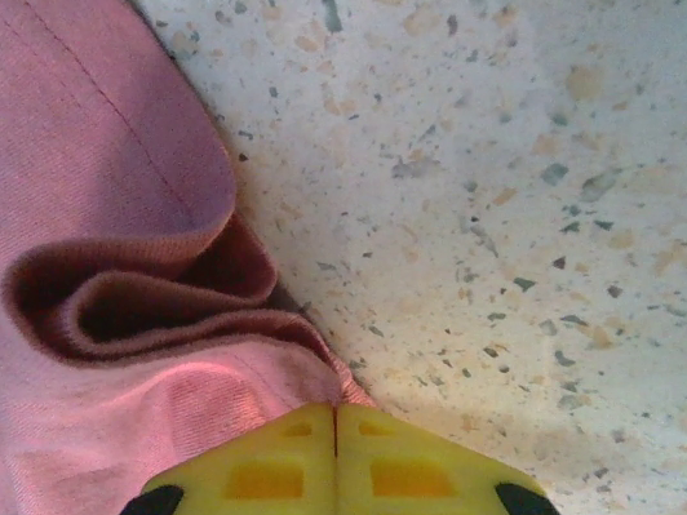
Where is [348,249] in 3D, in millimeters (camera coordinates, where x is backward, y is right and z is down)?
(-82, 1, -1)

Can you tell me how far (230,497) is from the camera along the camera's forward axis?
6.4cm

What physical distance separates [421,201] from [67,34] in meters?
0.067

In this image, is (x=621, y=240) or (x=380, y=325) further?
(x=380, y=325)

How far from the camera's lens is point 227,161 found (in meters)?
0.083

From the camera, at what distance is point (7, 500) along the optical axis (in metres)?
0.192

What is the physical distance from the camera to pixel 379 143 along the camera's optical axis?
73mm

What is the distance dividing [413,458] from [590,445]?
29 mm

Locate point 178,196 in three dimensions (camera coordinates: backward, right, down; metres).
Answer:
(-0.090, -0.030, -0.011)

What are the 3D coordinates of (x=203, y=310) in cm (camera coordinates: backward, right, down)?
(-8.6, -2.4, 0.9)

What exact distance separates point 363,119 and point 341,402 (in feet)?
0.166

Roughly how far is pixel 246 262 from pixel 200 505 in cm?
4.1

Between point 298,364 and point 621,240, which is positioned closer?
point 621,240

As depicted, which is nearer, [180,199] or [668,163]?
[668,163]

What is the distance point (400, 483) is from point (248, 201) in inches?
1.99

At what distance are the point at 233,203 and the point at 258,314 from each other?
1.9 centimetres

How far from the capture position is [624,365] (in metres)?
0.072

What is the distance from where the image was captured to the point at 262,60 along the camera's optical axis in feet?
0.244

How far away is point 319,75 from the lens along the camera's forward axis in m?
0.072

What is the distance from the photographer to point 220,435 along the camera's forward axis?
10.1 cm

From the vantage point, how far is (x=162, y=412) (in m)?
0.102
